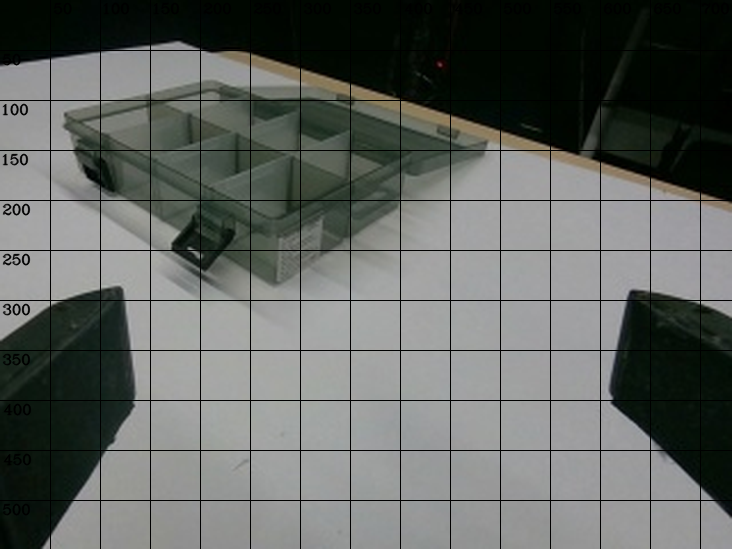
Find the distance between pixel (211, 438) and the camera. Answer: 18.5cm
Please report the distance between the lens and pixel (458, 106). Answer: 183.5cm
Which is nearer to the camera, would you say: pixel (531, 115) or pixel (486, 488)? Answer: pixel (486, 488)
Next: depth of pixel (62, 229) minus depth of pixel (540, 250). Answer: -5.0cm
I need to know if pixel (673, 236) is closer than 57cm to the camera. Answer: yes
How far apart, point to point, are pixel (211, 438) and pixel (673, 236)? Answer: 34.5cm
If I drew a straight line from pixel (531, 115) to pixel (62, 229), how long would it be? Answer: 170.1cm
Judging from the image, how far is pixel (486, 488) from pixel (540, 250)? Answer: 18.4cm
